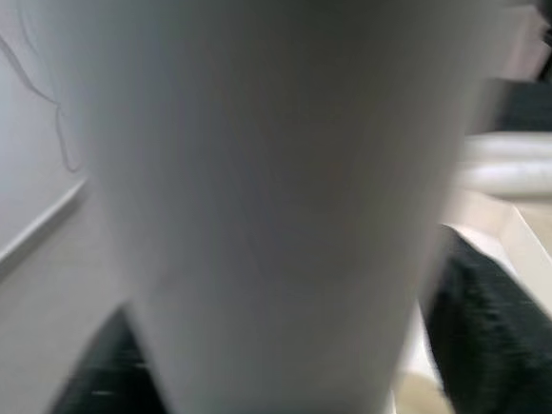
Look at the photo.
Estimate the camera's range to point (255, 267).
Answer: about 6.8cm
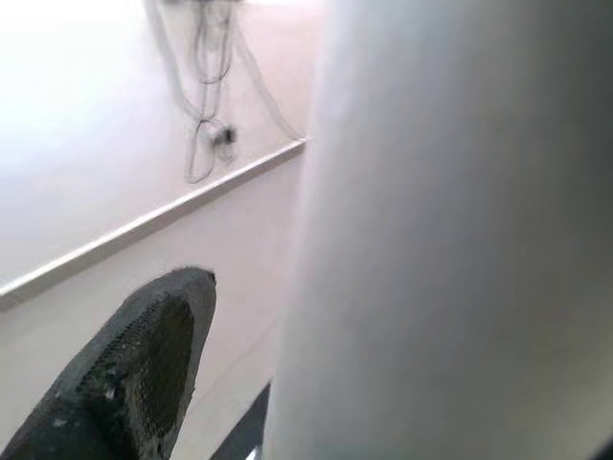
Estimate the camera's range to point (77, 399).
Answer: about 6.0cm
